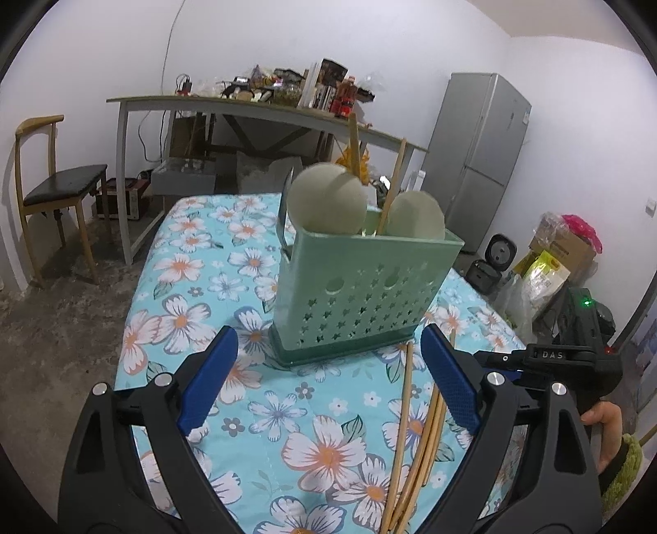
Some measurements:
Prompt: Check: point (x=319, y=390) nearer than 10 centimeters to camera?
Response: Nope

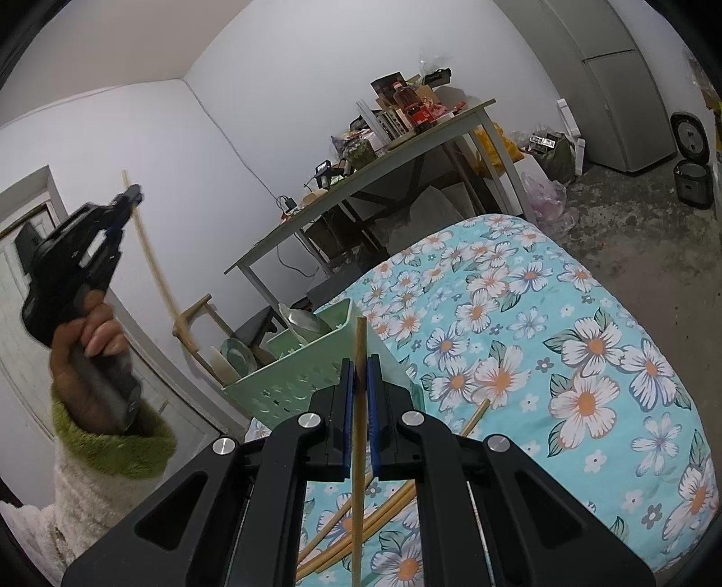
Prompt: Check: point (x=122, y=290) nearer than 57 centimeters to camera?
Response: Nope

